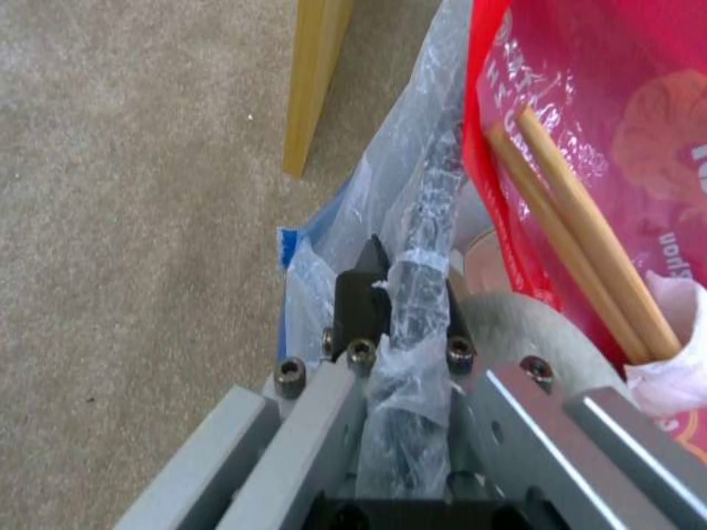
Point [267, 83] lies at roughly 48.5 cm from the camera.
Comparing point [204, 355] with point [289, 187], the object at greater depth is point [289, 187].
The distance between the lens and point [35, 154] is 37.9 cm.
